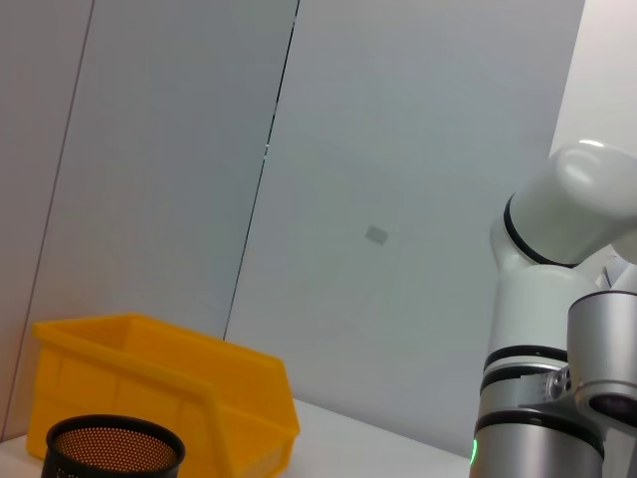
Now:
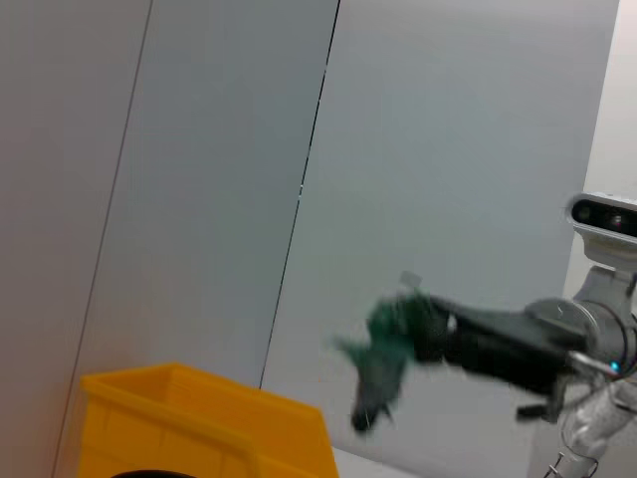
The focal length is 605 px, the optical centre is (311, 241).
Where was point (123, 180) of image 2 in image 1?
[79, 118]
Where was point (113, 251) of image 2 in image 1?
[68, 193]
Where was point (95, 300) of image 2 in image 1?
[48, 243]
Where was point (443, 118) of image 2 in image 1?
[416, 69]
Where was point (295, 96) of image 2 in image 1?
[264, 40]
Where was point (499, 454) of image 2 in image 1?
[457, 406]
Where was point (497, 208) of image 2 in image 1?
[466, 164]
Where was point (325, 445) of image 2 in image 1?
[286, 394]
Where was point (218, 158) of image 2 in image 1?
[181, 101]
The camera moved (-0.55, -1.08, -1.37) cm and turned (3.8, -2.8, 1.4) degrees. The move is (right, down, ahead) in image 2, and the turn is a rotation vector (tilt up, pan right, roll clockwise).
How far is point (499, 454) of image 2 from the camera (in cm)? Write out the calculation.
Same point in image 1: (457, 406)
Lens distortion: small
With the camera's turn undone = (457, 406) rotated by (-3.8, 2.8, -1.4) degrees = (497, 448)
Shift in y = 448 - 454 = -6 px, too small to triangulate
Depth ≈ 81.5 cm
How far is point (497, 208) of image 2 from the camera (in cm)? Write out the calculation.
Same point in image 1: (466, 164)
Lens distortion: small
With the camera's turn undone = (466, 164) rotated by (-3.8, 2.8, -1.4) degrees = (495, 200)
Shift in y = 200 - 208 = -8 px, too small to triangulate
Depth ≈ 84.3 cm
